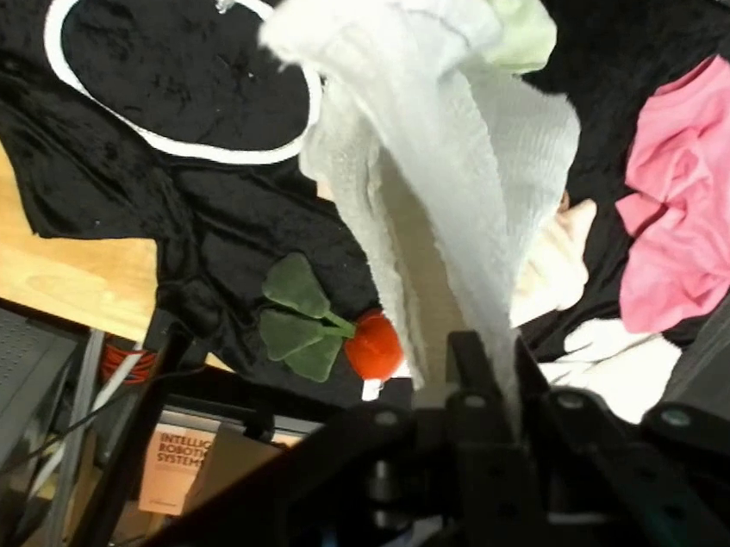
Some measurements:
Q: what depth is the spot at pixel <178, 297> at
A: approx. 0.732 meters
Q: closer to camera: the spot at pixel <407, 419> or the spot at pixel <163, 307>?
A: the spot at pixel <407, 419>
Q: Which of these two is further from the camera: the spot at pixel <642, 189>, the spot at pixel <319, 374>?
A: the spot at pixel <319, 374>
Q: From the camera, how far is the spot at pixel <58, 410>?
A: approx. 1.649 meters
